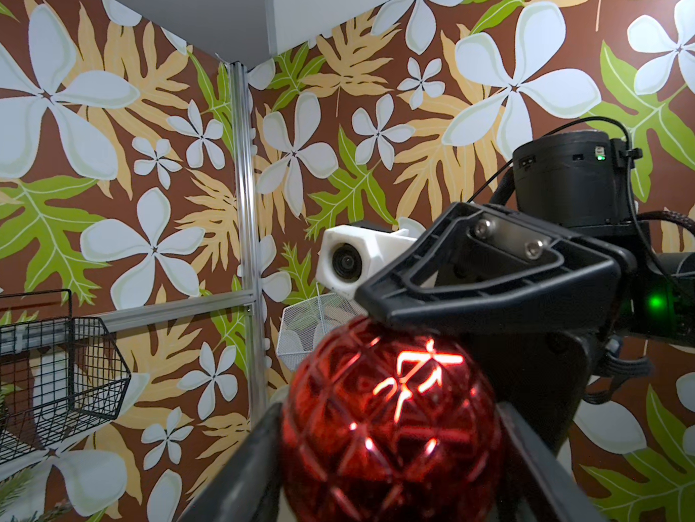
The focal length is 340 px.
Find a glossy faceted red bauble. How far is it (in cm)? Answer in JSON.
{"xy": [391, 423], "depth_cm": 6.8}
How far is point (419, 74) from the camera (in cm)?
67.4
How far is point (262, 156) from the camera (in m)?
0.866
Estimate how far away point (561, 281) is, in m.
0.104
